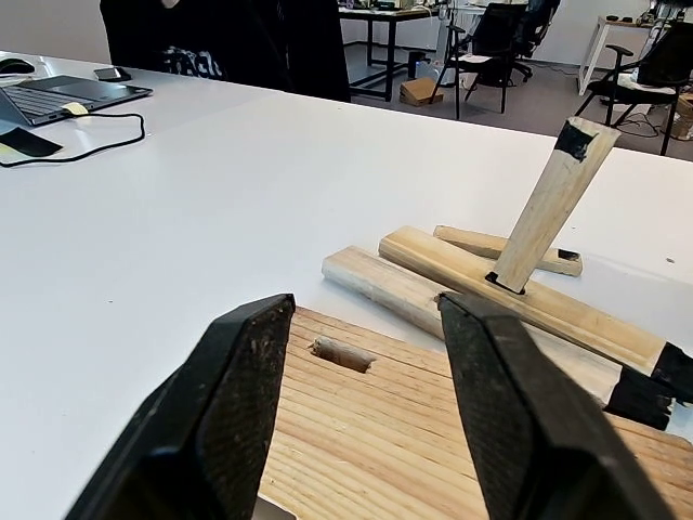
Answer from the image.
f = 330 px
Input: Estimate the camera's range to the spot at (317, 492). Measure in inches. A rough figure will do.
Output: 5 inches
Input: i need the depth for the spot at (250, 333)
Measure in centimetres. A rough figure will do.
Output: 7 centimetres
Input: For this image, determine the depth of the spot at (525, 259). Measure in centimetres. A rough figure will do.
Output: 21 centimetres
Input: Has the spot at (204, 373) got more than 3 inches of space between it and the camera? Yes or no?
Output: no
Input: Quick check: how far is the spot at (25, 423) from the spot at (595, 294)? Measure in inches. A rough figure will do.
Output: 15 inches
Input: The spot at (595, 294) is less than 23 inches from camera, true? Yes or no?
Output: yes
